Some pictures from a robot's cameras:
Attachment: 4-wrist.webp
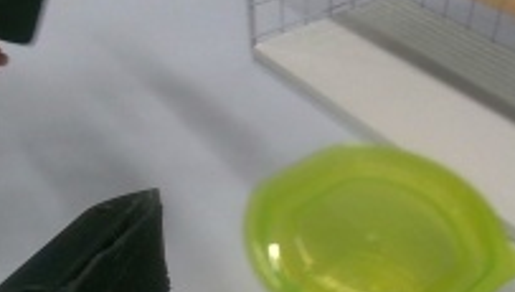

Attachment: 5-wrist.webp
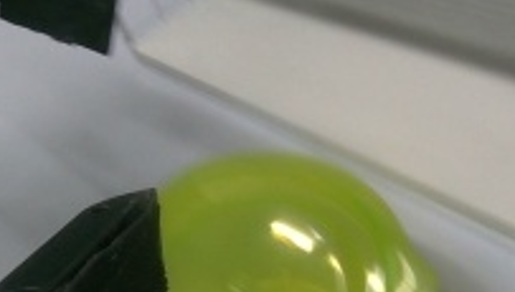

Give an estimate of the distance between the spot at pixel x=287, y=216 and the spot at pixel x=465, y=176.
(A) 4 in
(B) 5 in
(A)
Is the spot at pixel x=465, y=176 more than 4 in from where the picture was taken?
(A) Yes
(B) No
(A)
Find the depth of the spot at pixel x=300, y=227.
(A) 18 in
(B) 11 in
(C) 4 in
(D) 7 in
(D)
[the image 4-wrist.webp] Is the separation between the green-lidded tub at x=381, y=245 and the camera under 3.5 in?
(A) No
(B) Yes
(A)
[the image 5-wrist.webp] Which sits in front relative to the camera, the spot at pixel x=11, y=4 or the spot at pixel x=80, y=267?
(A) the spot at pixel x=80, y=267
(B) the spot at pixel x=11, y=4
(A)
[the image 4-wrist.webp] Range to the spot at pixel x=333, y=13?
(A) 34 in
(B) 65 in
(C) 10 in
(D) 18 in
(D)
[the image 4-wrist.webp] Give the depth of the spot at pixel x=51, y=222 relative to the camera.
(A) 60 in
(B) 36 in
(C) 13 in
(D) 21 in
(C)
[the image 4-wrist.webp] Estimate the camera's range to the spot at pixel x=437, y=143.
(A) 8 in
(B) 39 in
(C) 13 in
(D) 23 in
(C)
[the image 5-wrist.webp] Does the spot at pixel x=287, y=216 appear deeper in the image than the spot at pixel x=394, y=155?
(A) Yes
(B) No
(B)
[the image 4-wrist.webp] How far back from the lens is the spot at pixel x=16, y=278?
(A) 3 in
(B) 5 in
(A)
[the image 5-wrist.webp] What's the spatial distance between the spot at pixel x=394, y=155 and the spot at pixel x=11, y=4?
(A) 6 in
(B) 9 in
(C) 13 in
(A)
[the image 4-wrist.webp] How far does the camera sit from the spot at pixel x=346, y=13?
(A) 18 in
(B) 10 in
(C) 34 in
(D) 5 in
(A)
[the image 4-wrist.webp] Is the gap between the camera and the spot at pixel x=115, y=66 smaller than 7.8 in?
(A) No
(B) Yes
(A)
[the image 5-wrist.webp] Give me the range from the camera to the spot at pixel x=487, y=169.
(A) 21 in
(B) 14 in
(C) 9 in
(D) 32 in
(C)
